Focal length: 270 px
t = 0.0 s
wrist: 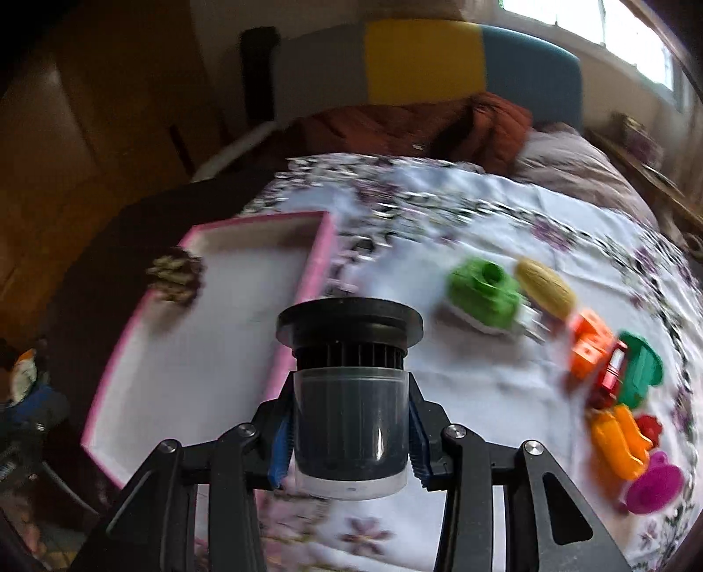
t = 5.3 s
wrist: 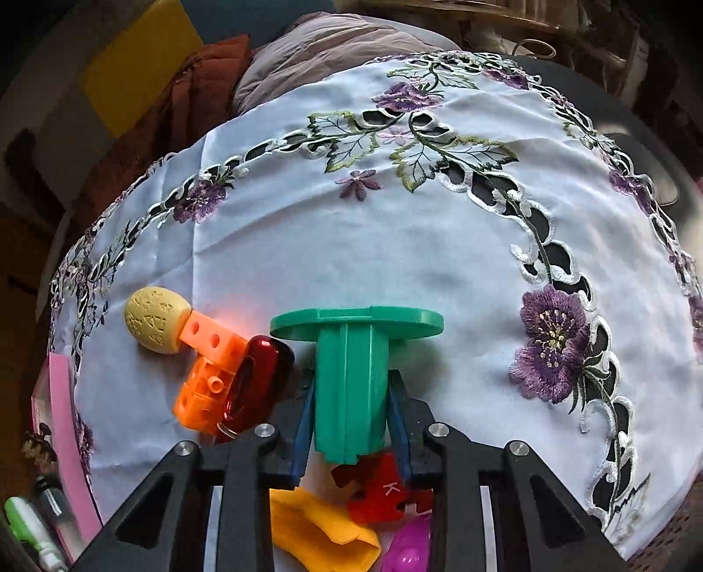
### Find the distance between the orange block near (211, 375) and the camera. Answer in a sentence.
The estimated depth of the orange block near (211, 375) from the camera is 12.3 cm.

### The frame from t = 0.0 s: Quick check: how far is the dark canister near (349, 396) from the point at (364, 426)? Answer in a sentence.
The real-world distance between the dark canister near (349, 396) and the point at (364, 426) is approximately 1.0 cm.

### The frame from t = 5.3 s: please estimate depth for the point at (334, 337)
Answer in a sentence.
The point at (334, 337) is at a depth of 10.1 cm.

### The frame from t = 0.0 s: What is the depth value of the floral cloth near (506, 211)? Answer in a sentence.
Seen from the camera, the floral cloth near (506, 211) lies at a depth of 28.9 cm.

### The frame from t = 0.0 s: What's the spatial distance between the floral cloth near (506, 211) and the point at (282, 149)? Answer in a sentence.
The point at (282, 149) lies at a distance from the floral cloth near (506, 211) of about 70.7 cm.

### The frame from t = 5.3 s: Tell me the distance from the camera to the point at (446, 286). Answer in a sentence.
The depth at the point at (446, 286) is 13.1 cm.

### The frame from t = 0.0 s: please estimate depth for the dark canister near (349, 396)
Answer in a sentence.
The z-distance from the camera to the dark canister near (349, 396) is 8.0 cm.

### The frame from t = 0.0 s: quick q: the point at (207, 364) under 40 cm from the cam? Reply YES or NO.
YES

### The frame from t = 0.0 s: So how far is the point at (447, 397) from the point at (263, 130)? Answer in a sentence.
Going straight from the point at (447, 397) to the point at (263, 130) covers 103.0 cm.

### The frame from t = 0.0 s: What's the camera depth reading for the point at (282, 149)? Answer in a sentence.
The camera sees the point at (282, 149) at a depth of 72.7 cm.

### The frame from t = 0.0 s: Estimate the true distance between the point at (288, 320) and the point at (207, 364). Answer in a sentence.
Going straight from the point at (288, 320) to the point at (207, 364) covers 15.9 cm.

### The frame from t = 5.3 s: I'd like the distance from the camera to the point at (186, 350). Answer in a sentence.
The point at (186, 350) has a depth from the camera of 15.4 cm.

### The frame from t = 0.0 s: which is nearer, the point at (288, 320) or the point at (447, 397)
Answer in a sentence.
Of the point at (288, 320) and the point at (447, 397), the camera is closer to the point at (288, 320).

